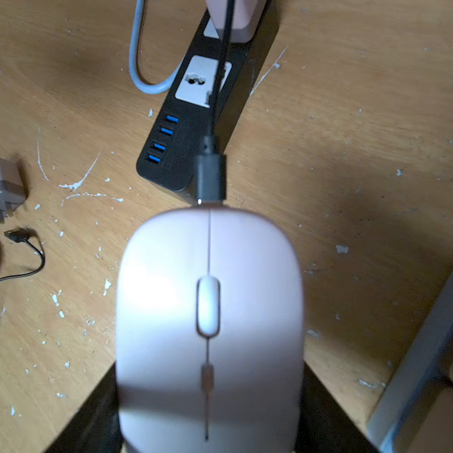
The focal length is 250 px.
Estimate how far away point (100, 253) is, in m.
0.23
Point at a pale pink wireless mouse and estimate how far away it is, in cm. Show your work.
Position in the image: (211, 287)
Endpoints: (116, 329), (302, 329)
Size in pixels = 302 - 116 = 186 px
Physical size: about 5.1 cm
Depth = focal length * physical size / size in pixels = 250 * 5.1 / 186 = 6.9 cm
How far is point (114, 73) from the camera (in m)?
0.26
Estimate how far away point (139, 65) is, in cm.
24.8
